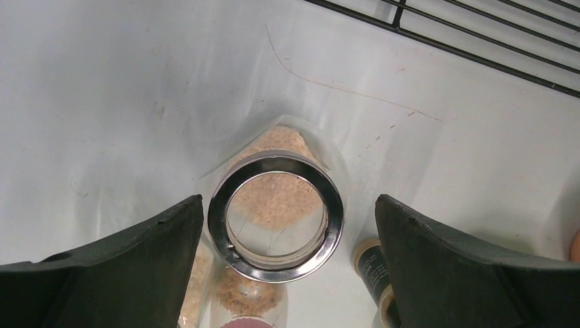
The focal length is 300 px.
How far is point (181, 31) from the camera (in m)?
0.222
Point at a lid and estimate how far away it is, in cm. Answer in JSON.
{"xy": [276, 210], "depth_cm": 24.1}
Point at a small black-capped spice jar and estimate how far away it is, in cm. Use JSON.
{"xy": [369, 263], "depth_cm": 23.9}
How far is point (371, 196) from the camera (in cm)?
26.0
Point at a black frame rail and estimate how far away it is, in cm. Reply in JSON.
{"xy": [391, 26], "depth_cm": 23.1}
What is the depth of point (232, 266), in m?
0.149
